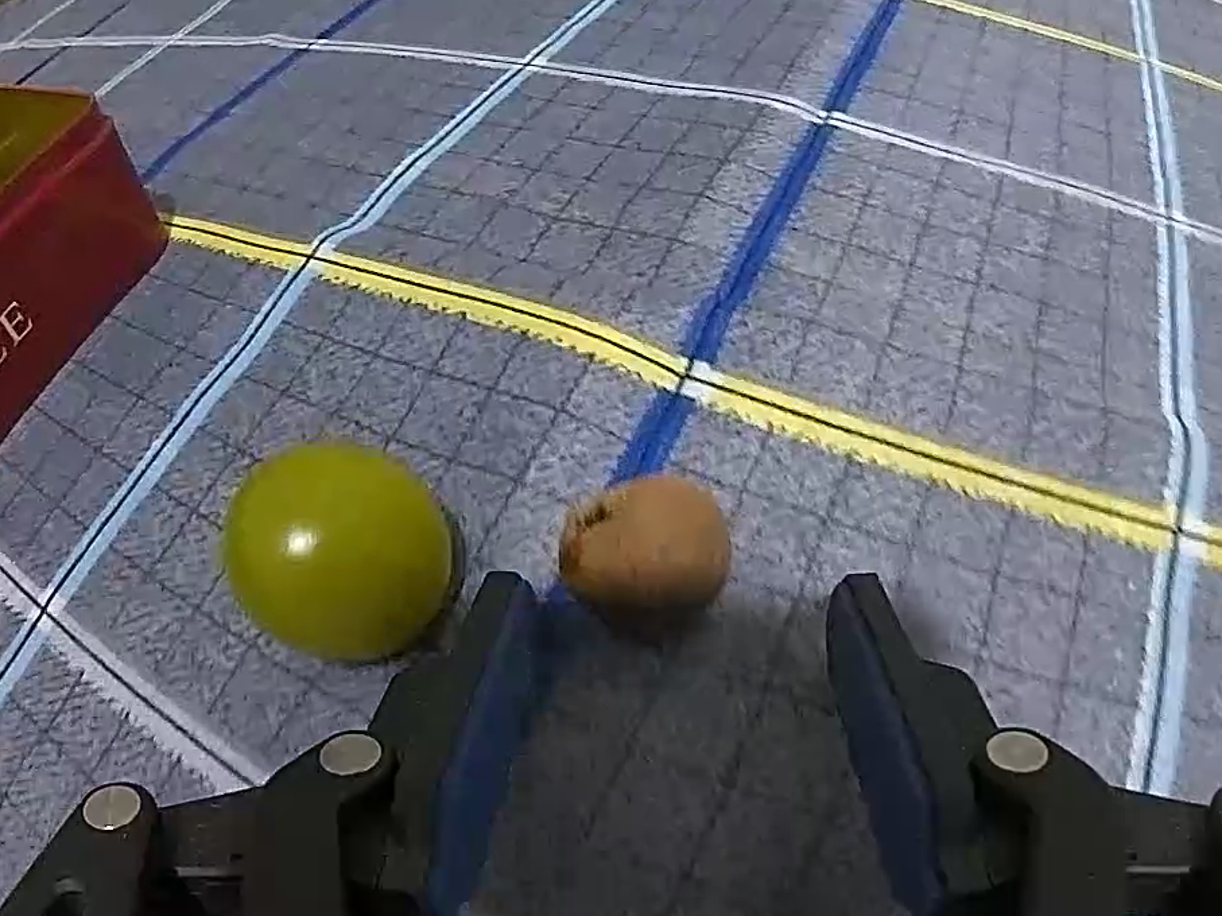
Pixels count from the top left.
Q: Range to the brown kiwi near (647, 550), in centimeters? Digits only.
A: 12.1
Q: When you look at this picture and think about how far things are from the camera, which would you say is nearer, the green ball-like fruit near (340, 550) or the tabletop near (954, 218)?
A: green ball-like fruit
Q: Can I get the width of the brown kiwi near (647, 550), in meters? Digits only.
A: 0.027
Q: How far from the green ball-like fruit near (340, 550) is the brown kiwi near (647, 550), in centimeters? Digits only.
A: 4.6
